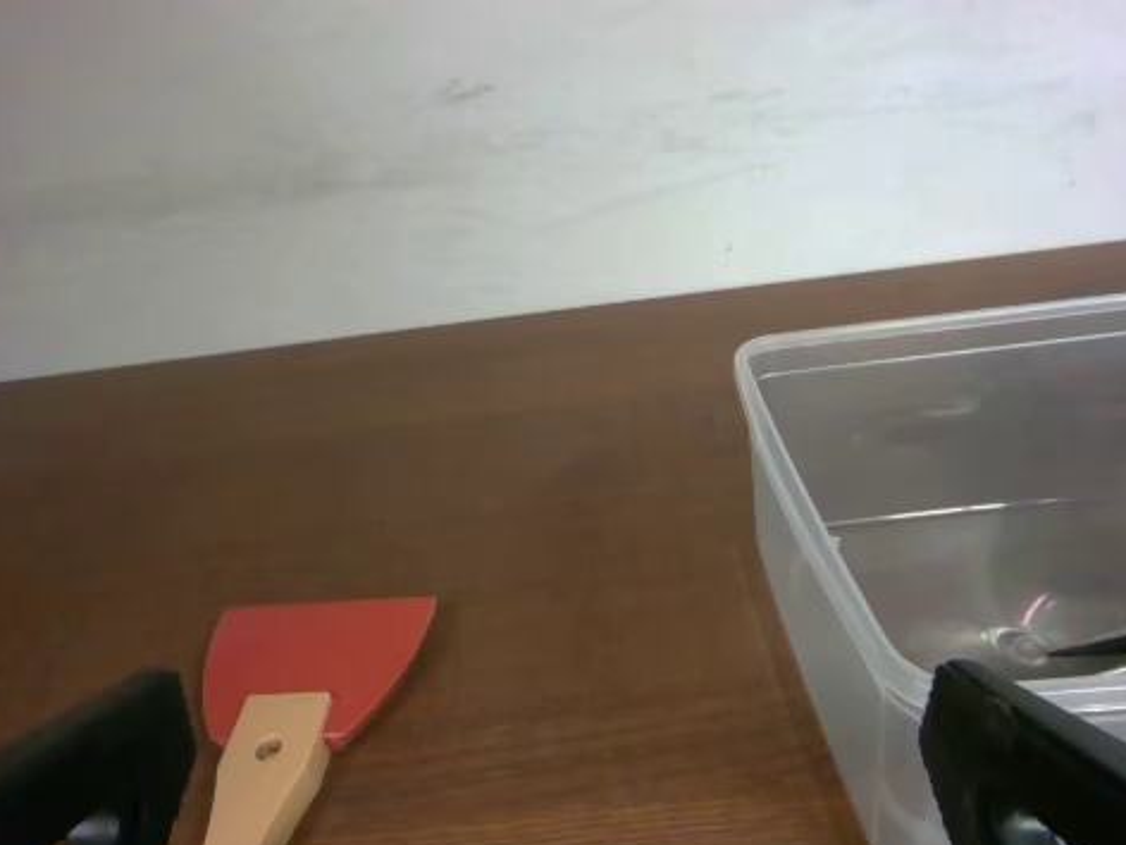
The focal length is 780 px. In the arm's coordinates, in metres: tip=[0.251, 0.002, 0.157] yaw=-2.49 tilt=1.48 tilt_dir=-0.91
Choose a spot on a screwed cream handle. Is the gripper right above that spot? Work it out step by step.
Screwed cream handle: pixel (277, 753)
Where the gripper would land: below the image
Gap right in the image ≈ -0.119 m
Gap up in the image ≈ 0.114 m
Image right, in the arm's axes = (cos(yaw), sin(yaw)) = (cos(-2.49), sin(-2.49)) = (-0.795, -0.606)
Image up, in the arm's axes = (-sin(yaw), cos(yaw)) = (0.606, -0.795)
Move = gap right × image right + gap up × image up = -0.119 × (-0.795, -0.606) + 0.114 × (0.606, -0.795) = (0.164, -0.019) m
Target = tip + move = (0.251, 0.002) + (0.164, -0.019) = (0.415, -0.017) m
Distance to move = √(0.164² + (-0.019)²) = 0.165 m
Lined up (within 0.02 m)? 0.165 ≥ 0.02, so no
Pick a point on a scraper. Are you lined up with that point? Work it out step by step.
Scraper: pixel (308, 660)
Where the gripper would land: below the image
Gap right in the image ≈ -0.120 m
Gap up in the image ≈ 0.156 m
Image right, in the arm's axes = (cos(yaw), sin(yaw)) = (cos(-2.49), sin(-2.49)) = (-0.795, -0.606)
Image up, in the arm's axes = (-sin(yaw), cos(yaw)) = (0.606, -0.795)
Move = gap right × image right + gap up × image up = -0.120 × (-0.795, -0.606) + 0.156 × (0.606, -0.795) = (0.190, -0.051) m
Target = tip + move = (0.251, 0.002) + (0.190, -0.051) = (0.441, -0.049) m
Distance to move = √(0.190² + (-0.051)²) = 0.197 m
Lined up (within 0.02 m)? 0.197 ≥ 0.02, so no
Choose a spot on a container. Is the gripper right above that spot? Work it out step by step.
Container: pixel (993, 445)
Where the gripper would land: below the image
Gap right in the image ≈ 0.181 m
Gap up in the image ≈ 0.229 m
Image right, in the arm's axes = (cos(yaw), sin(yaw)) = (cos(-2.49), sin(-2.49)) = (-0.795, -0.606)
Image up, in the arm's axes = (-sin(yaw), cos(yaw)) = (0.606, -0.795)
Move = gap right × image right + gap up × image up = 0.181 × (-0.795, -0.606) + 0.229 × (0.606, -0.795) = (-0.005, -0.292) m
Target = tip + move = (0.251, 0.002) + (-0.005, -0.292) = (0.246, -0.290) m
Distance to move = √((-0.005)² + (-0.292)²) = 0.292 m
Lined up (within 0.02 m)? 0.292 ≥ 0.02, so no
